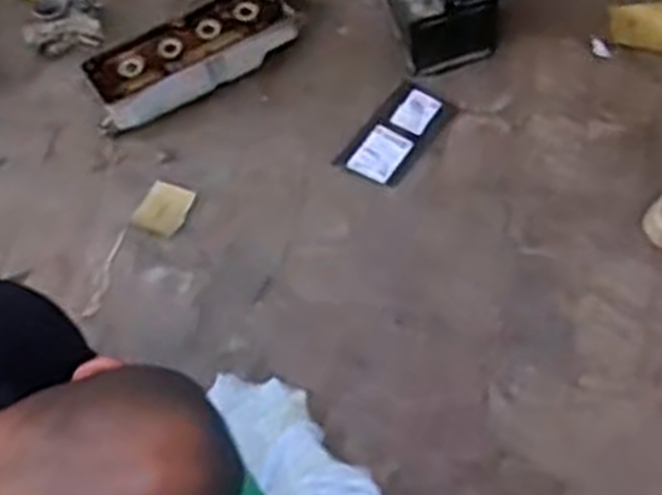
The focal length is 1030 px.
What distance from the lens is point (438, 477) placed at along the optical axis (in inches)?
59.19

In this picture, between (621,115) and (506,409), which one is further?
(621,115)

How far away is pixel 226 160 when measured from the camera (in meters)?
1.783

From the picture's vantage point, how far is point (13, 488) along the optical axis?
787 mm

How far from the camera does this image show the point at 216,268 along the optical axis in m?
1.706

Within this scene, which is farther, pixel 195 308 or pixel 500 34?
pixel 500 34

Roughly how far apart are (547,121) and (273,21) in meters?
0.526

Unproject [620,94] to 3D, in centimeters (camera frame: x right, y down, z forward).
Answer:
(49.9, -26.4, 175.4)

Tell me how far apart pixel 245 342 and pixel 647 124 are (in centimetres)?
75.9

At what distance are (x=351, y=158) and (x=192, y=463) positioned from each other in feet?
3.370

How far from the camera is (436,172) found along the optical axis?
172.6 cm

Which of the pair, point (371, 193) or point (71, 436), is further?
point (371, 193)

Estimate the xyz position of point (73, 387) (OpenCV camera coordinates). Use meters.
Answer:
(-0.206, 0.111, 0.849)

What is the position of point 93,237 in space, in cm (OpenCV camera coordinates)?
(-40.3, -1.9, 177.0)

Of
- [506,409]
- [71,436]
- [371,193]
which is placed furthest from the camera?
[371,193]

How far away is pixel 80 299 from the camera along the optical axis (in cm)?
171.8

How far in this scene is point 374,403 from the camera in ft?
5.126

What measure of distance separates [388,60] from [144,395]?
1.175m

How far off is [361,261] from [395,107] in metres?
0.310

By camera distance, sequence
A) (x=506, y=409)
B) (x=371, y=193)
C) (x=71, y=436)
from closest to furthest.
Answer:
1. (x=71, y=436)
2. (x=506, y=409)
3. (x=371, y=193)

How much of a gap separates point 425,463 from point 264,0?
0.894 m

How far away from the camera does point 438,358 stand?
1585mm

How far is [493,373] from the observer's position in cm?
156.8
